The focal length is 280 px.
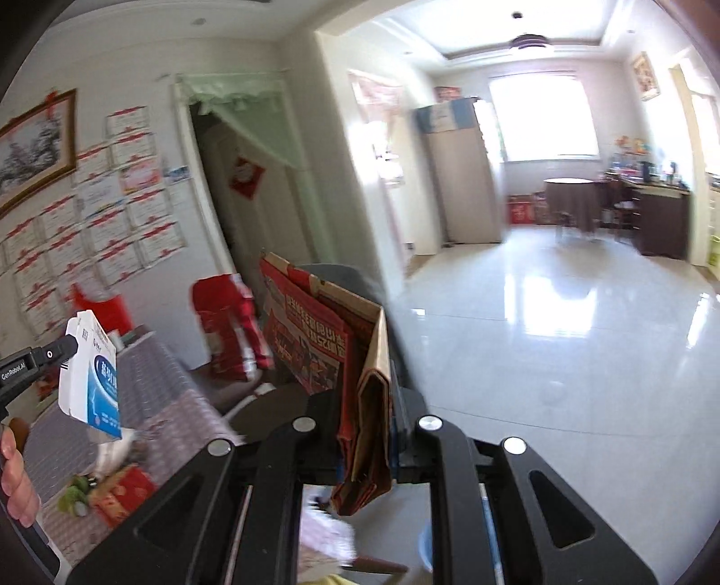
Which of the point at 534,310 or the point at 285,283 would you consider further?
the point at 534,310

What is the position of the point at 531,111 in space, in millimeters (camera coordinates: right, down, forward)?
(2469, -2773, 2748)

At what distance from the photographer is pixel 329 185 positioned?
2033 millimetres

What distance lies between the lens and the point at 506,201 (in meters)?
3.46

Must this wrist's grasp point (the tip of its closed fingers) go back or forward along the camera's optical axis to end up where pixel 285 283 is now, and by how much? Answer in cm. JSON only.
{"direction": "forward", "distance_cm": 3.2}

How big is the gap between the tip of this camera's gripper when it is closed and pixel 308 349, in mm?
43

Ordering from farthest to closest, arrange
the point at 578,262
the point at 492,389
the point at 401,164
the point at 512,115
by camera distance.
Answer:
the point at 512,115, the point at 401,164, the point at 578,262, the point at 492,389

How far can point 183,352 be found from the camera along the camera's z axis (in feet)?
4.49

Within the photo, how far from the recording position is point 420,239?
3154 millimetres

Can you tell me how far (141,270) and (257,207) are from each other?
1.33 meters

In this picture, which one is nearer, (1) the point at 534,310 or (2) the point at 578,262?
(1) the point at 534,310

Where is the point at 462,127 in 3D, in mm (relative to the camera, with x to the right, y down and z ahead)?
(1147, -2003, 2563)

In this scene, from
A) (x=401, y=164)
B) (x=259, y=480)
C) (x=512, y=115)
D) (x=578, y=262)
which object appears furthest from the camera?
(x=512, y=115)

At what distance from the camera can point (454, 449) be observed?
0.210 ft

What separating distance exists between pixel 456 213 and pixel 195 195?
283.4cm

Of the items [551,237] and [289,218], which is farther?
[551,237]

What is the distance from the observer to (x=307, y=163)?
2.01 meters

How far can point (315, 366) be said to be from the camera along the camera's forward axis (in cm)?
15.4

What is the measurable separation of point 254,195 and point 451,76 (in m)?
3.55

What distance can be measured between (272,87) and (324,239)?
1389 mm

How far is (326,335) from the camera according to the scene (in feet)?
0.44

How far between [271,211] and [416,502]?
7.628 ft

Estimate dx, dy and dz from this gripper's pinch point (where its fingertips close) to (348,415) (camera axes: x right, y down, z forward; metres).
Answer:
(-0.005, -0.001, -0.046)

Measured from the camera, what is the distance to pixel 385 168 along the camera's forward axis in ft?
7.27

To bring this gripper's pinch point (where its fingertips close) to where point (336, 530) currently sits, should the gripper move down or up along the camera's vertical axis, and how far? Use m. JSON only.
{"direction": "down", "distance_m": 0.355}

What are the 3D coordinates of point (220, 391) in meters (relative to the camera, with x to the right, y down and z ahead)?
(-0.552, 0.346, 0.944)

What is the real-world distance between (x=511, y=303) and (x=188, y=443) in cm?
200.4
